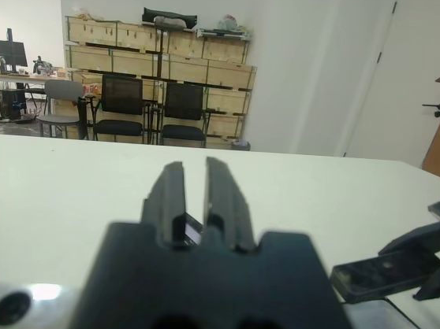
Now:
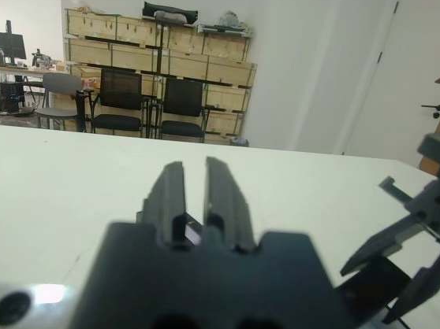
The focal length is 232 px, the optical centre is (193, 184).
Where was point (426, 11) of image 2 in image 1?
[425, 10]
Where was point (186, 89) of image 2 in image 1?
[187, 93]
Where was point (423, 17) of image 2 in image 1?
[422, 17]
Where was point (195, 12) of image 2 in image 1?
[195, 17]
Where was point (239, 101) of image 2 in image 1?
[239, 104]
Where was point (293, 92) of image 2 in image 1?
[293, 94]
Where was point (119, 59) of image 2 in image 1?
[120, 65]
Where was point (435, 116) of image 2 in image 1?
[436, 114]
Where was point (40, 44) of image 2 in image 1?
[41, 51]
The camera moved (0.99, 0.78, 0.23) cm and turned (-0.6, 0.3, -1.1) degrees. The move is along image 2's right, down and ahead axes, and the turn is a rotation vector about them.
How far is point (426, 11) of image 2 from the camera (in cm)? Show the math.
Same point in image 1: (425, 10)
Lens distortion: too large to triangulate
Depth ~ 188.7 cm
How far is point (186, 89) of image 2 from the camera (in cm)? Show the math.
Same point in image 1: (187, 93)
Lens distortion: small
With the camera's turn undone = (187, 93) rotated by (0.6, -0.3, 1.1) degrees = (188, 90)
Shift in x = 188 - 186 = 2 px, too small to triangulate
Depth ~ 234.2 cm
